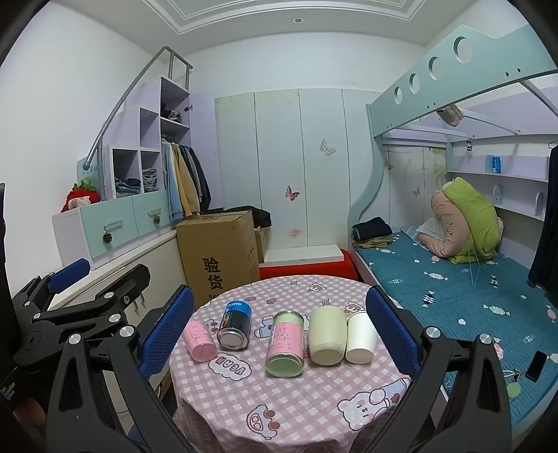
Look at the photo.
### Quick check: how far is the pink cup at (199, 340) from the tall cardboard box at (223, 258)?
0.913 metres.

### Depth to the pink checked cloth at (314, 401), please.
0.255 metres.

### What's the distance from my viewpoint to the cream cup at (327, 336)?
0.329 metres.

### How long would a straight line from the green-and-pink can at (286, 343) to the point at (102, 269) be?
0.877 metres.

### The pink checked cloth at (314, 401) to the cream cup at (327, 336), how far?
0.118 metres.

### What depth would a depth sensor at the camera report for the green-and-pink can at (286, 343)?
0.326 metres.

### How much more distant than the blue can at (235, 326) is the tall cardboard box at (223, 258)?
0.859 metres.

